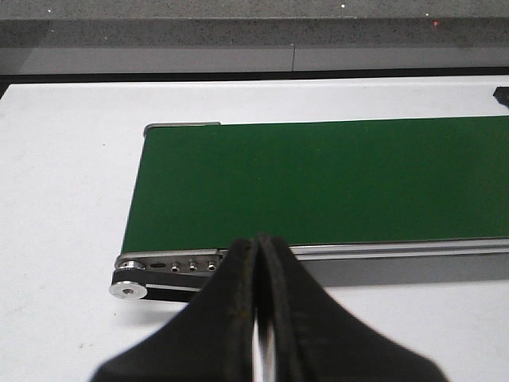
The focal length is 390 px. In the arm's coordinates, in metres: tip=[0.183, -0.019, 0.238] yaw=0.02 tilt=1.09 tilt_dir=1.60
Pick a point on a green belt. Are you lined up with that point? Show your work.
Green belt: pixel (318, 179)
Going straight down, the gripper lands: below the image
Error right in the image: about 0.061 m
Error up in the image: about 0.187 m
Image right, in the arm's axes = (cos(yaw), sin(yaw)) = (cos(0.02), sin(0.02)) = (1.000, 0.020)
Image up, in the arm's axes = (-sin(yaw), cos(yaw)) = (-0.020, 1.000)
Move = error right * image right + error up * image up = 0.061 * (1.000, 0.020) + 0.187 * (-0.020, 1.000) = (0.057, 0.188) m
Target = tip + move = (0.183, -0.019) + (0.057, 0.188) = (0.240, 0.169) m
Length of the move = sqrt(0.057^2 + 0.188^2) = 0.196 m
Lined up (within 0.02 m)? 0.196 >= 0.02, so no
